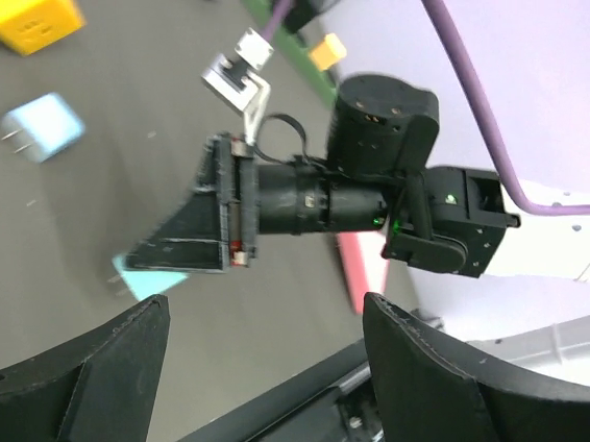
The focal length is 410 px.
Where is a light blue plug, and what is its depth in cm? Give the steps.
Position in the image: (42, 125)
Opposite edges: (14, 144), (70, 109)
Size in pixels = √((70 − 14)² + (144 − 109)²) = 66 px
Physical size ≈ 5.4 cm
Distance from the camera = focal length × physical size ÷ size in pixels = 410 × 5.4 ÷ 66 = 33.5 cm
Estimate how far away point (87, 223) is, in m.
0.357
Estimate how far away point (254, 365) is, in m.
0.447
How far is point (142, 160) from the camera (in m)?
0.420
